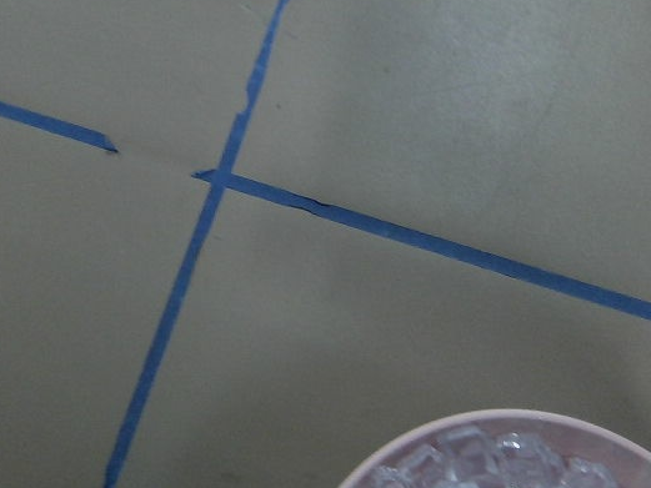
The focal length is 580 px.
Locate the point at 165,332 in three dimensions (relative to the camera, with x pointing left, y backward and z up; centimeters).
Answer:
(10.5, -37.6, -5.8)

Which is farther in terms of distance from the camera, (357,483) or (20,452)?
(20,452)

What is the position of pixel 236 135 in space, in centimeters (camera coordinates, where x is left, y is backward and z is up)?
(6.1, -39.3, 7.4)

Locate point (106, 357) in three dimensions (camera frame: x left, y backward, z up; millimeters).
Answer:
(144, -378, -75)

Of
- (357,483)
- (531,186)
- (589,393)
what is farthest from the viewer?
(531,186)

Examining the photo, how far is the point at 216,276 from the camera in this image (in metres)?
0.38

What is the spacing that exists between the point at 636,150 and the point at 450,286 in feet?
0.47

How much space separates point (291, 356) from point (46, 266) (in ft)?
0.59

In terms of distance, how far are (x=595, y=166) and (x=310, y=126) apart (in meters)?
0.18

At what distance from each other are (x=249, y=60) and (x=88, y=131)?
12.5 centimetres

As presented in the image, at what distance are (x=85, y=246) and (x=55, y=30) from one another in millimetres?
167

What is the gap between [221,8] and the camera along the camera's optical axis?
16.15 inches

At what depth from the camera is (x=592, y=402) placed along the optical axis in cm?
34.3

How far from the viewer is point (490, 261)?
362 millimetres

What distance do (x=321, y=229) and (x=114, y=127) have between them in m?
0.17

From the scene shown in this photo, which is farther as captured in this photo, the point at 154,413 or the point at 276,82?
the point at 276,82

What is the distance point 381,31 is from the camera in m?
0.40

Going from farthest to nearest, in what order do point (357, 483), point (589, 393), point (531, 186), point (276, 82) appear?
point (276, 82)
point (531, 186)
point (589, 393)
point (357, 483)

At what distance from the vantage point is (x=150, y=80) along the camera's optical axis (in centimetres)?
40.7

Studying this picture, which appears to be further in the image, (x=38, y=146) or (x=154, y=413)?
(x=38, y=146)

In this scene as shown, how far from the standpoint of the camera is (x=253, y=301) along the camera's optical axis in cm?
37.4

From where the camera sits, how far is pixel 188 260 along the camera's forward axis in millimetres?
382

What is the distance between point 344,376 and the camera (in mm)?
360
